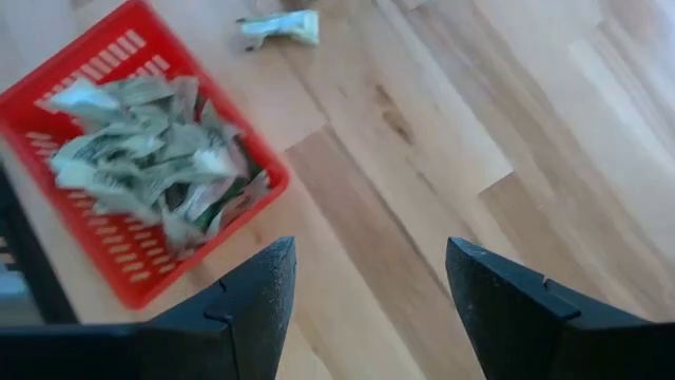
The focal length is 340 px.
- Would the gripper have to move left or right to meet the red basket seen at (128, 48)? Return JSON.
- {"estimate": "left"}
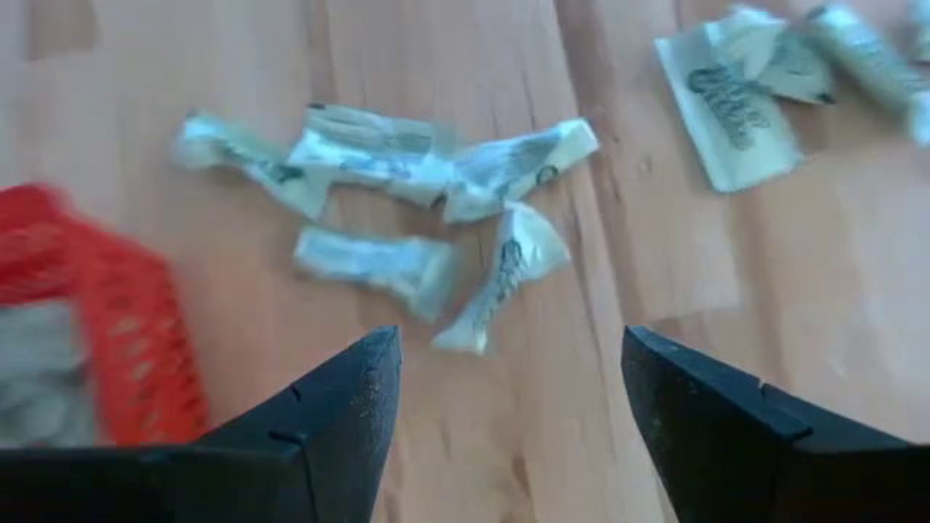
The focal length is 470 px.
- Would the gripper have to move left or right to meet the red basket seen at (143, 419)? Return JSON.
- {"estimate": "left"}
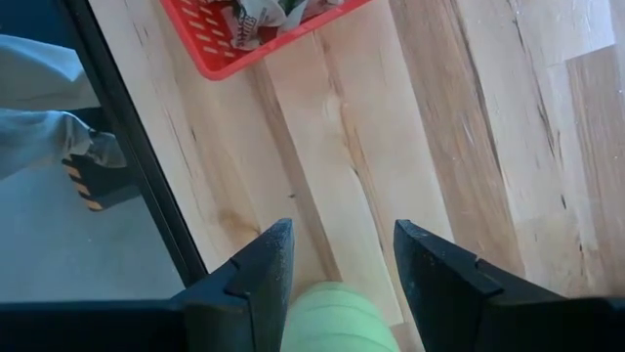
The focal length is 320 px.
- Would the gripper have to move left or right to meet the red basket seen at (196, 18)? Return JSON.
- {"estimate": "left"}
